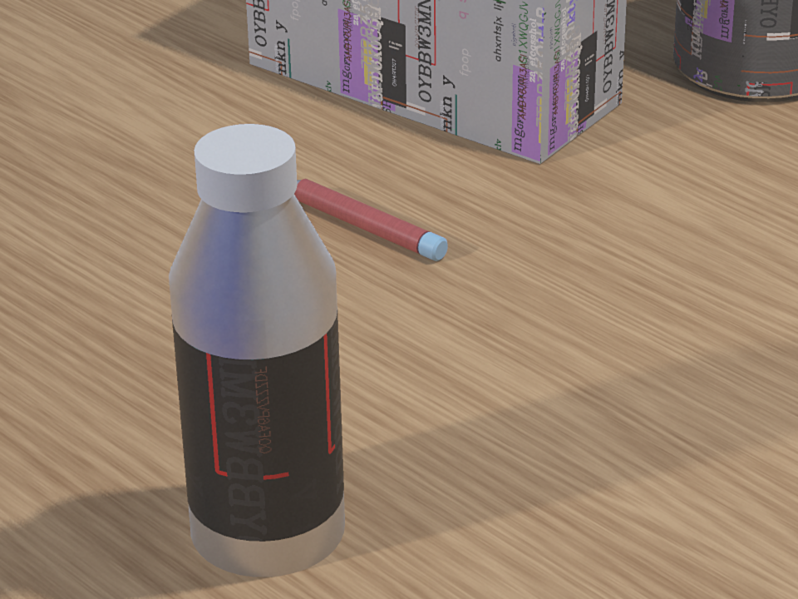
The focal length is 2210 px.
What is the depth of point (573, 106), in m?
0.94
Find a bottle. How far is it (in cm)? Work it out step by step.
Position in the image: (258, 362)
Edge pixels: (175, 356), (339, 344)
Size in pixels = √((339 - 175)² + (356 - 344)²) = 164 px
Physical size ≈ 5.1 cm
Depth = focal length × physical size / size in pixels = 2210 × 5.1 / 164 = 68.7 cm
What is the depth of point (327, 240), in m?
0.89
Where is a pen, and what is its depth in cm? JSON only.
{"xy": [371, 220], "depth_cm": 88.2}
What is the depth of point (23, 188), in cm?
92.3
